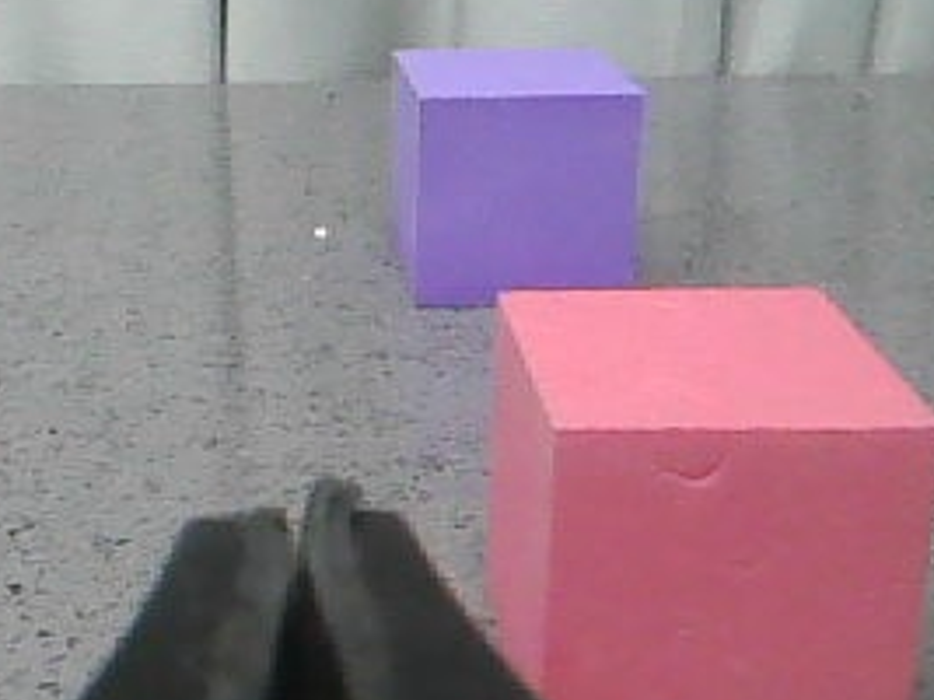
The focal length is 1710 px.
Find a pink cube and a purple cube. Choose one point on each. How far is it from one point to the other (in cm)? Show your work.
Pink cube: pixel (718, 463), depth ~ 25.9 cm
Purple cube: pixel (515, 141), depth ~ 45.7 cm
Difference in the image plane ~ 5.9 cm
Depth difference = 45.7 - 25.9 = 19.8 cm
Straight-line distance = sqrt(difference in the image plane**2 + depth difference**2) = sqrt(5.9**2 + 19.8**2) = 20.7 cm
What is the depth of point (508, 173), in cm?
45.9
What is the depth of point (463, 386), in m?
0.421
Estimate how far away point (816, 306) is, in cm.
30.6
